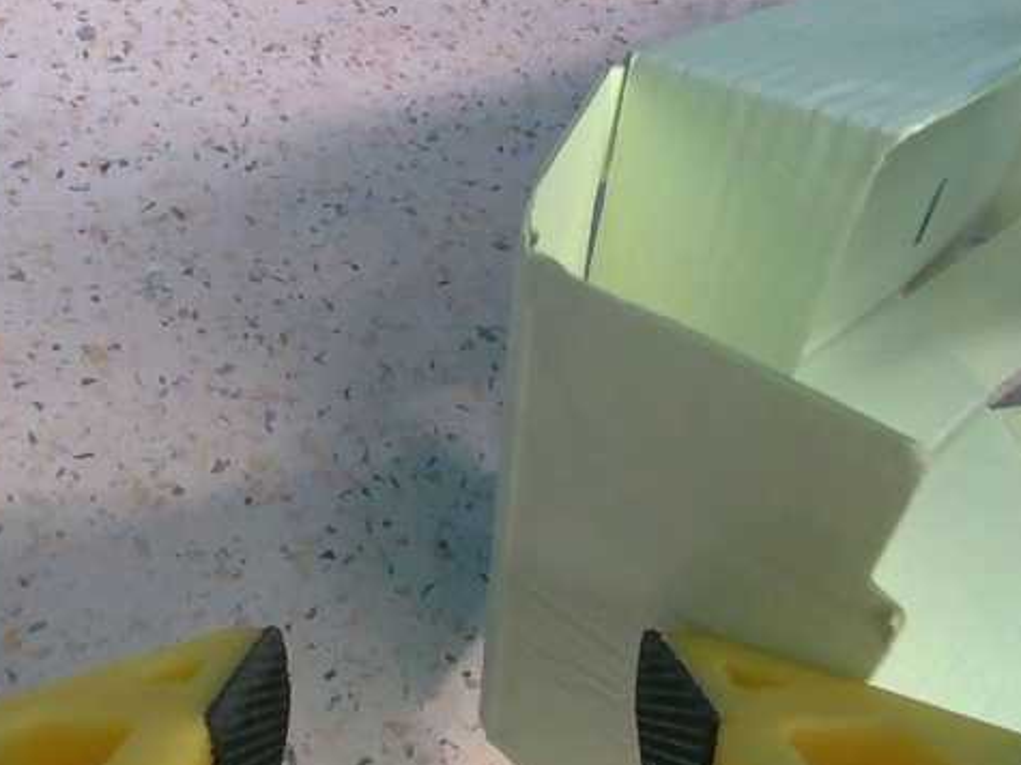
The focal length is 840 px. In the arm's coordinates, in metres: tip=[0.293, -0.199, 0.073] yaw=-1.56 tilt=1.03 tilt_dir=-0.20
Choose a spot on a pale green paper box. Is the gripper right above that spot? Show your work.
Pale green paper box: at (710, 475)
Where the gripper would land: (342, 733)
Offset right in the picture ~ 0.014 m
Offset up in the picture ~ 0.013 m
Picture right, in the arm's axes = (cos(yaw), sin(yaw)) = (cos(-1.56), sin(-1.56)) = (0.011, -1.000)
Picture up, in the arm's axes = (-sin(yaw), cos(yaw)) = (1.000, 0.011)
Move = offset right * picture right + offset up * picture up = 0.014 * (0.011, -1.000) + 0.013 * (1.000, 0.011) = (0.013, -0.014) m
Goal = tip + move = (0.293, -0.199) + (0.013, -0.014) = (0.306, -0.213) m
Length of the move = sqrt(0.013**2 + (-0.014)**2) = 0.019 m
Lined up (within 0.02 m)? 0.019 < 0.02, so yes
